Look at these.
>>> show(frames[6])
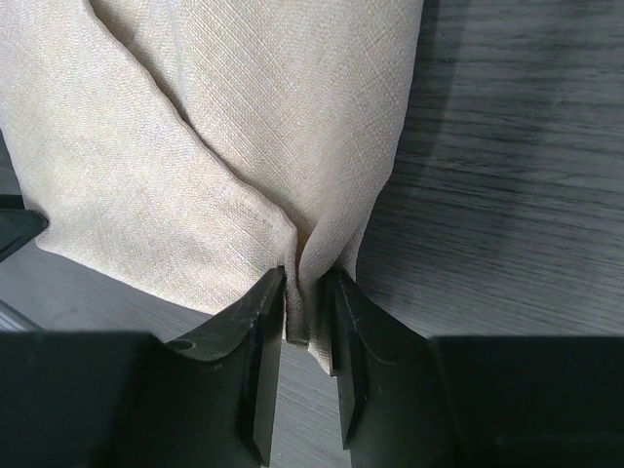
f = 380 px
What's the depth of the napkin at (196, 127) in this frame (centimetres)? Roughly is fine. ~14 centimeters.
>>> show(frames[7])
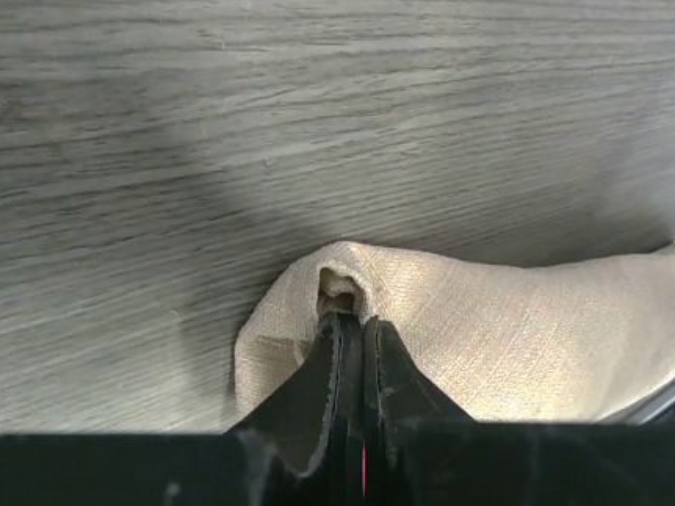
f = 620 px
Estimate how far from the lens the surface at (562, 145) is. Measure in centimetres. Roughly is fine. ~19 centimeters.
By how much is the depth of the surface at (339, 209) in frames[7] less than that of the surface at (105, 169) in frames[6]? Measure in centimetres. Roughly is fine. 4 centimeters.
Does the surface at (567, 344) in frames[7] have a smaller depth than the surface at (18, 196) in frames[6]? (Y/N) Y.
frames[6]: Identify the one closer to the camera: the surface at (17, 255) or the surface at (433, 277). The surface at (433, 277).
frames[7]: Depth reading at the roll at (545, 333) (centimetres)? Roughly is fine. ~17 centimeters.
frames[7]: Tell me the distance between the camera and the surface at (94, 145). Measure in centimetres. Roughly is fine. ~10 centimeters.
